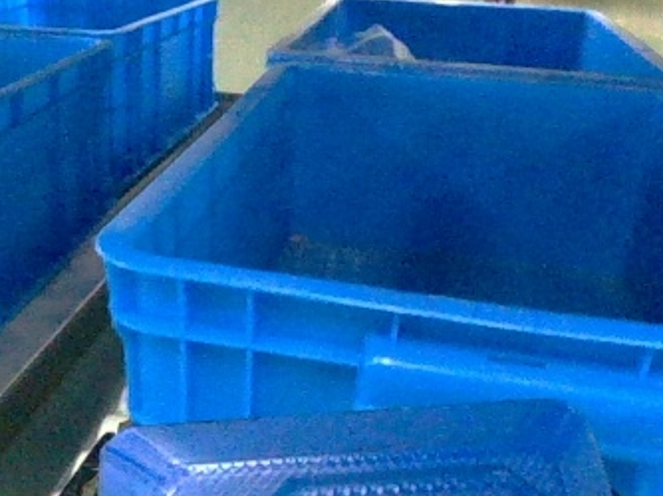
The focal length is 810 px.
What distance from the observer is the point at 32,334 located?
526mm

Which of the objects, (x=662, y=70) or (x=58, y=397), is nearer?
(x=58, y=397)

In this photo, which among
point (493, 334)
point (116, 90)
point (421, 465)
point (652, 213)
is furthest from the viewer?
point (116, 90)

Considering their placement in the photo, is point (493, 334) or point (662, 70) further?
point (662, 70)

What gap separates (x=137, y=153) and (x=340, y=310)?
0.64m

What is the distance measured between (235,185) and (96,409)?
0.17 metres

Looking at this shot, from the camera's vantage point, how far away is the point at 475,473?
66mm

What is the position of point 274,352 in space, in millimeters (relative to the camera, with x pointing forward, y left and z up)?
(297, 22, -39)

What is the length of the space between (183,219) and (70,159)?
0.32 m

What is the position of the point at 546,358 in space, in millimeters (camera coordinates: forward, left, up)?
(283, -73, -38)

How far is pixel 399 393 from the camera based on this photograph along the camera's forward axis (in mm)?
279

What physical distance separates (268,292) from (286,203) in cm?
41.9

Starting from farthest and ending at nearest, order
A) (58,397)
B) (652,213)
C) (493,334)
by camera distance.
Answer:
(652,213), (58,397), (493,334)

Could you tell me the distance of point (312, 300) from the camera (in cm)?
28.9

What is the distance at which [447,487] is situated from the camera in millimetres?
66

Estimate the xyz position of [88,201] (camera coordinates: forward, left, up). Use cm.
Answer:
(72.3, 22.5, 4.4)

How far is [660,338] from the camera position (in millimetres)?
271

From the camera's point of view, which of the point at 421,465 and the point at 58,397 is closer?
the point at 421,465

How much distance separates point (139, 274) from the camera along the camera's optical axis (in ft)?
0.98

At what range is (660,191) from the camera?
643mm

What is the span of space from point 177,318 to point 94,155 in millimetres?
461

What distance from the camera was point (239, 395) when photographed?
314 mm
